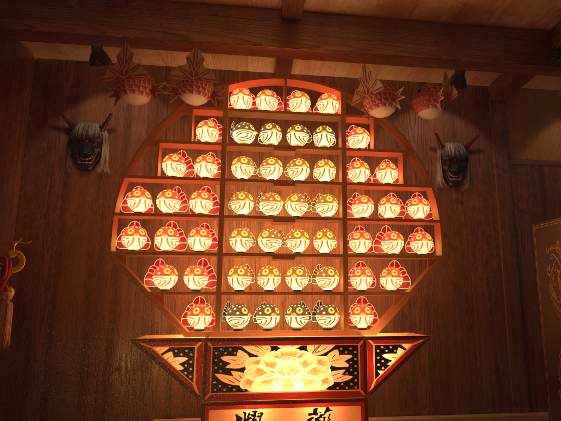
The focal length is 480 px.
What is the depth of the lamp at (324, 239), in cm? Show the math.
Edges: (317, 232), (332, 250)
Actual span ≈ 14.1 cm
Span in the image = √((332 − 317)² + (250 − 232)²) = 23 px
Depth = focal length × actual span / span in the image = 480 × 14.1 / 23 = 294.3 cm
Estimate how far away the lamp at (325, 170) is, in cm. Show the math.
Edges: (313, 170), (336, 170)
Actual span ≈ 14.2 cm
Span in the image = 336 − 313 = 23 px
Depth = focal length × actual span / span in the image = 480 × 14.2 / 23 = 296.3 cm
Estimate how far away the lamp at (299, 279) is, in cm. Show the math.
Edges: (301, 264), (301, 291)
Actual span ≈ 15.6 cm
Span in the image = 291 − 264 = 27 px
Depth = focal length × actual span / span in the image = 480 × 15.6 / 27 = 277.3 cm
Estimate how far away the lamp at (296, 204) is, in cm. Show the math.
Edges: (284, 204), (311, 204)
Actual span ≈ 16.0 cm
Span in the image = 311 − 284 = 27 px
Depth = focal length × actual span / span in the image = 480 × 16.0 / 27 = 284.4 cm
